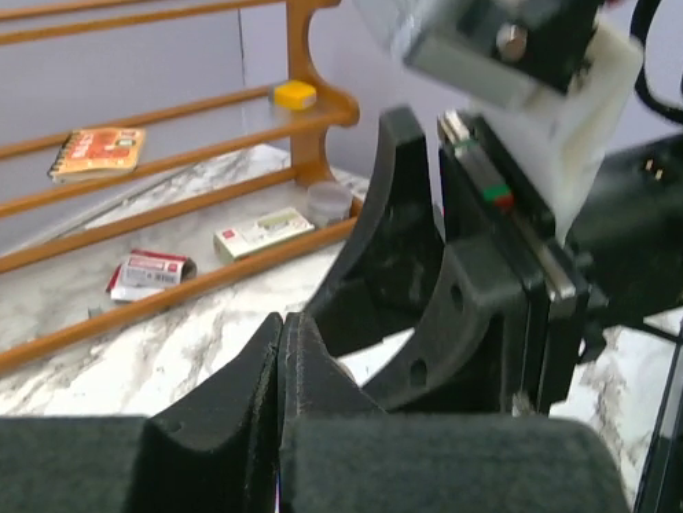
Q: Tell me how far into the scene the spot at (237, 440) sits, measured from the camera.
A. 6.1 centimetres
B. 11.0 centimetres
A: A. 6.1 centimetres
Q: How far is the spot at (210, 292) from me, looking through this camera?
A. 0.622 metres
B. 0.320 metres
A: A. 0.622 metres
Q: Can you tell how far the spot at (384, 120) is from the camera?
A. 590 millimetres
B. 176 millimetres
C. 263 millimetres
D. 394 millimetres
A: B. 176 millimetres
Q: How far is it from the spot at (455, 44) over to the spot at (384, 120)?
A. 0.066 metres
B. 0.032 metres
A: A. 0.066 metres
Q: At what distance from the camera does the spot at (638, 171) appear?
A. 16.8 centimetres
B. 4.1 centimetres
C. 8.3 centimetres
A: A. 16.8 centimetres
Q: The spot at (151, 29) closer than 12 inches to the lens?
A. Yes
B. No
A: B. No
